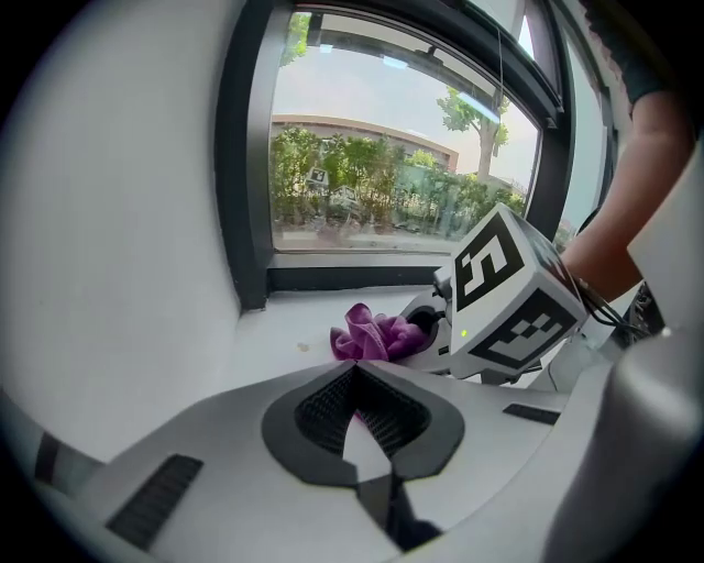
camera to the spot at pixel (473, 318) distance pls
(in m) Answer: 0.076
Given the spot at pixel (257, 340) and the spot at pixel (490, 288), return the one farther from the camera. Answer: spot at pixel (257, 340)
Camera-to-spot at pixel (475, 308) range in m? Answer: 0.078
